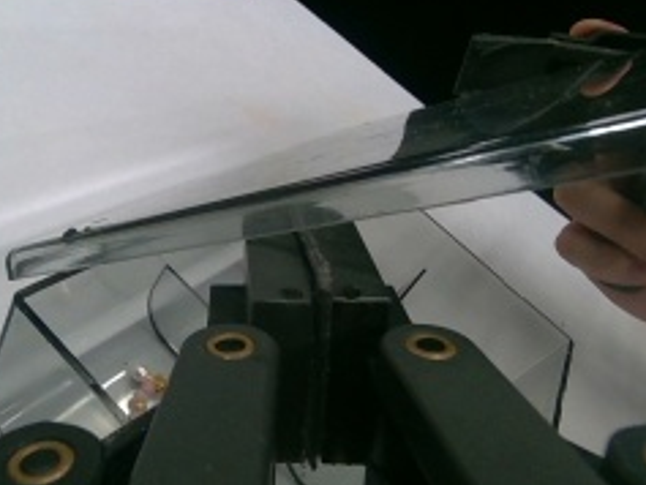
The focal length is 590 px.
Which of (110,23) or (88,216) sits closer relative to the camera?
(88,216)

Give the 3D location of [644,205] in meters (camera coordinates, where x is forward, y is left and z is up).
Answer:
(0.282, -0.138, 0.016)

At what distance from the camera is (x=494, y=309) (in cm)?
26.1

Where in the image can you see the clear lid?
(415, 170)

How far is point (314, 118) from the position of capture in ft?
1.29

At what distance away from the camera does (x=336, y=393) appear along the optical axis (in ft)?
0.26

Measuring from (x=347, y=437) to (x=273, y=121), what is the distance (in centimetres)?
29.4

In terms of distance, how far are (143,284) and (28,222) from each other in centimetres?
4.6

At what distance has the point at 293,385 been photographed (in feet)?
0.26

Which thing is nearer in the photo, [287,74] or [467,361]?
[467,361]

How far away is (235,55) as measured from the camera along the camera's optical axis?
0.39 m

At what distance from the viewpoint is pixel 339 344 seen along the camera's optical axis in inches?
3.10

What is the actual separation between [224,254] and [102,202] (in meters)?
0.05

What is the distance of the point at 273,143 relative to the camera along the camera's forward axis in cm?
33.6

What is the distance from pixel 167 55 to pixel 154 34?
0.076 feet

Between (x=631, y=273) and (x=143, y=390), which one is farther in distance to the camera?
(x=631, y=273)

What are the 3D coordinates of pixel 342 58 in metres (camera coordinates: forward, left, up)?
(0.514, -0.014, 0.157)

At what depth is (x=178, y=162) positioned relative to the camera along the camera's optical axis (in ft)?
0.88
